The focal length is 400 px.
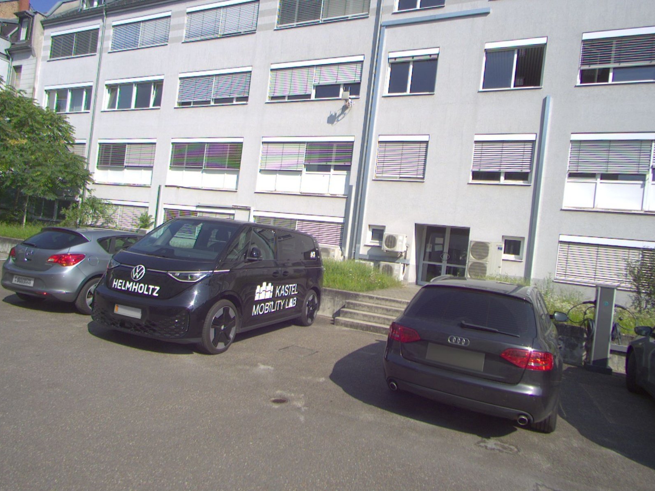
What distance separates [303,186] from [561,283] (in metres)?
9.85

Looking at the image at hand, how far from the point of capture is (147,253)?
228 inches

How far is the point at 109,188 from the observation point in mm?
21244

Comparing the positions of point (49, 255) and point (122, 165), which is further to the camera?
point (122, 165)

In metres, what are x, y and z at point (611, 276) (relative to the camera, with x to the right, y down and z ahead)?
(8.51, 0.90, 12.01)

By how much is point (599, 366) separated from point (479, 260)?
20.4 feet

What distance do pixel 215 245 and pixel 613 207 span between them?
1176 centimetres

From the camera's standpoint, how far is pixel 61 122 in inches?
801

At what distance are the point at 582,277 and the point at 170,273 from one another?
12116 mm

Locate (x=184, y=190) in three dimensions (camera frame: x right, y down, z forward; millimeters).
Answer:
(-6759, -2460, 19112)

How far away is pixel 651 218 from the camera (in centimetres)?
1165

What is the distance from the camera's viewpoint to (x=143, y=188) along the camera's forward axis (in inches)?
794

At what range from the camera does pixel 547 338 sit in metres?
3.73

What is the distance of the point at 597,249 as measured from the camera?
12221mm

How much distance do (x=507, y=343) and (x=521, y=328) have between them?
0.35 metres

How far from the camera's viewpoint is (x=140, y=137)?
20.5 m

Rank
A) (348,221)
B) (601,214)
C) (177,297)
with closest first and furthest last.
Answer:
(177,297)
(601,214)
(348,221)

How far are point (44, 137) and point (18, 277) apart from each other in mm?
15372

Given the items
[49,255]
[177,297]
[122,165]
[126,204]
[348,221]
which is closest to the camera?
[177,297]

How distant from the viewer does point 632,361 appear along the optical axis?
5899 millimetres

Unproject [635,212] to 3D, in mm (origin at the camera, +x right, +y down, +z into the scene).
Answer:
(9017, -926, 11813)

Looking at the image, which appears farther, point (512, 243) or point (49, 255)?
point (512, 243)

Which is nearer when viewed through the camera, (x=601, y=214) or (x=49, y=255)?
(x=49, y=255)
